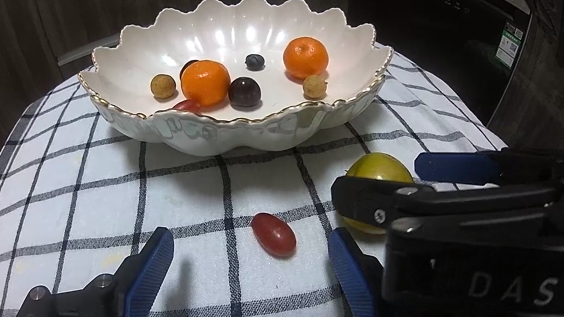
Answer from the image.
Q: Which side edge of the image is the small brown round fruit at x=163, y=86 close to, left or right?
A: Left
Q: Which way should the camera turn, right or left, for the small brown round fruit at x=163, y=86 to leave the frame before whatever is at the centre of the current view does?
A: Right
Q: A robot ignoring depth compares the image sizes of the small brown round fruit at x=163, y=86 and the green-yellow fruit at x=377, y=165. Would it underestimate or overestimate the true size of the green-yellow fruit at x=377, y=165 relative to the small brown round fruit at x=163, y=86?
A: Overestimate
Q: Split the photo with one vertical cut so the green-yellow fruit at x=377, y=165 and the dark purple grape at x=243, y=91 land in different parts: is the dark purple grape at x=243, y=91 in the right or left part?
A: Left
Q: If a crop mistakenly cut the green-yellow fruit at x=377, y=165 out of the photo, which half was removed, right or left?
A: Right
